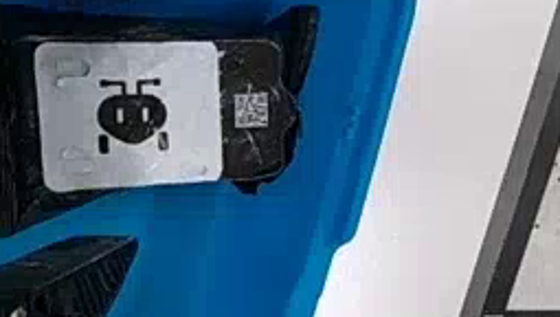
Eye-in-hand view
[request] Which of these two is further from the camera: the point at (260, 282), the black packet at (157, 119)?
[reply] the point at (260, 282)
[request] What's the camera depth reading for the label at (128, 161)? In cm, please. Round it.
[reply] about 18 centimetres
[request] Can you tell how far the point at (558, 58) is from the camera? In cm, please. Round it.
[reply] about 144 centimetres
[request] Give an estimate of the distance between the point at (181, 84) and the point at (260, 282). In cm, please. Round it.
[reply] about 10 centimetres
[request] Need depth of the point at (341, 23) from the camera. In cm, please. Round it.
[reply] about 19 centimetres
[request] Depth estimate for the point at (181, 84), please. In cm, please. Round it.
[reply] about 18 centimetres
